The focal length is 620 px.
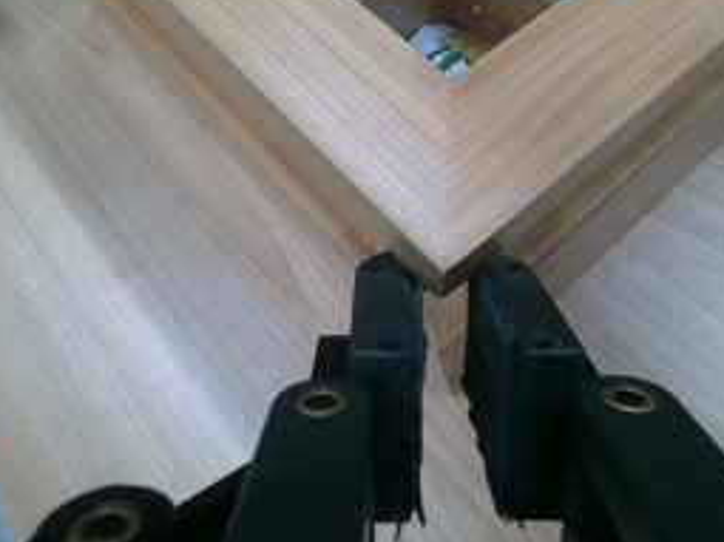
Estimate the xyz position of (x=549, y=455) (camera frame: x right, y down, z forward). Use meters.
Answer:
(0.023, 0.023, 0.075)

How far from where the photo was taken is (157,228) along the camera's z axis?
23.2 cm

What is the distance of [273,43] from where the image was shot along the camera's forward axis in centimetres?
11.1

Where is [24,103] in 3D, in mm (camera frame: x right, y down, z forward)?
(-141, -70, 262)

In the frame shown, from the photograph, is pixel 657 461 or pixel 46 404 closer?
pixel 657 461

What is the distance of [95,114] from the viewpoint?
0.831ft

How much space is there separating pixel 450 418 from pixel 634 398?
128 mm

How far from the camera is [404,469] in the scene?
0.249ft

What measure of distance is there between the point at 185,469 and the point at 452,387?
0.090 meters

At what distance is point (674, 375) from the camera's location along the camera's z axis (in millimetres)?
185

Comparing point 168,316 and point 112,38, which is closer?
point 168,316

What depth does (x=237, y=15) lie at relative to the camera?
117 mm

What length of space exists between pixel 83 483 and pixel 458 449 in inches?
4.85

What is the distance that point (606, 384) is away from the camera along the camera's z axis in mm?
70

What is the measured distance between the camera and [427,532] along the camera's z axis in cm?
18.4

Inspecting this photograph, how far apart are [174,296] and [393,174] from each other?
0.482 feet

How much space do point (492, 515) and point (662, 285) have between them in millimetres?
90

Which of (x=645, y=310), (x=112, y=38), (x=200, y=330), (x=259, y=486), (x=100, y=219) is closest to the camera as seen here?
(x=259, y=486)

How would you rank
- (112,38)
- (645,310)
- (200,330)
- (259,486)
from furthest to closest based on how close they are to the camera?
(112,38), (200,330), (645,310), (259,486)

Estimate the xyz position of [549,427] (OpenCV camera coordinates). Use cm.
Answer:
(2.3, 1.9, 7.4)

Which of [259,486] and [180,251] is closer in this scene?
[259,486]

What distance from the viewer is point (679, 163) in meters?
0.178

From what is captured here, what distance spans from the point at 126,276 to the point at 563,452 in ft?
0.621
